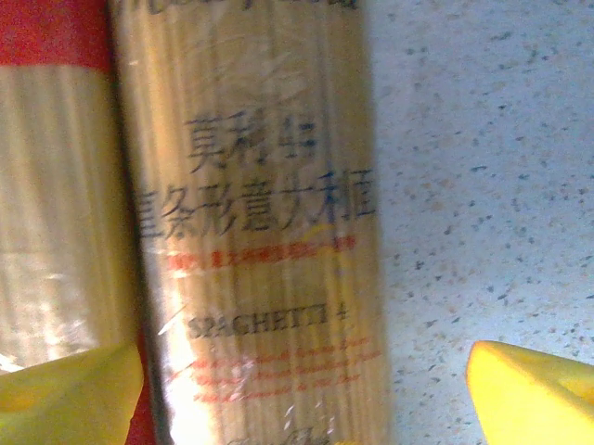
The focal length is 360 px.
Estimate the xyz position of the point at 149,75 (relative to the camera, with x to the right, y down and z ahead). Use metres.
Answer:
(-0.039, -0.040, 0.095)

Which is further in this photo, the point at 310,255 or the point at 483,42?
the point at 483,42

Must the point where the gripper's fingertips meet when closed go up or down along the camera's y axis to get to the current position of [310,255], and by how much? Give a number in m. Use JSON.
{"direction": "up", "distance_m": 0.026}

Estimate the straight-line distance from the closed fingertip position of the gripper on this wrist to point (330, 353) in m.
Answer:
0.018

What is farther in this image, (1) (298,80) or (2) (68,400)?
(1) (298,80)

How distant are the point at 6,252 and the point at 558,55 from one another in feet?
0.617

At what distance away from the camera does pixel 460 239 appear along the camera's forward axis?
0.442 ft

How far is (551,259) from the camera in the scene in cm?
13.8

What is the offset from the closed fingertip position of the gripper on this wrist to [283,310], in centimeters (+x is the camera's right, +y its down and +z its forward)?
(-0.6, -1.0, 1.1)

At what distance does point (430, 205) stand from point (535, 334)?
68 millimetres

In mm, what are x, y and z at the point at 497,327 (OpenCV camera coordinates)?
(77, 40, 141)

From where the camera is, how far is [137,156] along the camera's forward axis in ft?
0.333

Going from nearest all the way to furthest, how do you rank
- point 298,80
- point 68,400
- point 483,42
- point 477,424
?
point 68,400, point 298,80, point 483,42, point 477,424

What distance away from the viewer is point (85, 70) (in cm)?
9.8

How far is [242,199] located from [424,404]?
0.365ft

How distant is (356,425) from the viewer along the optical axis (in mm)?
117

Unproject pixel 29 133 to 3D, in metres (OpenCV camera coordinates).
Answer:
(-0.072, -0.025, 0.095)

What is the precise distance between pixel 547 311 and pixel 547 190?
48 millimetres

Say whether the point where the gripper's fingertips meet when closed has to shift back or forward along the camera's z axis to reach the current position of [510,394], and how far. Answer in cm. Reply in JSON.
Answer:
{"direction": "back", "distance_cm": 1.7}

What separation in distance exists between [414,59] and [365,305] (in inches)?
3.36

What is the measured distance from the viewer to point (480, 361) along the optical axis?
0.087 meters

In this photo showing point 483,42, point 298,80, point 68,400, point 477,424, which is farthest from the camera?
point 477,424

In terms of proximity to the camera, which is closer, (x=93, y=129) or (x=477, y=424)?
(x=93, y=129)

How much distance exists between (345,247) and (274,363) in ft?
0.132

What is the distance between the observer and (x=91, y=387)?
0.072 meters

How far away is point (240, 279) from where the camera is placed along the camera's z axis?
0.334 ft

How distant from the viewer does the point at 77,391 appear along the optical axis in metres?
0.068
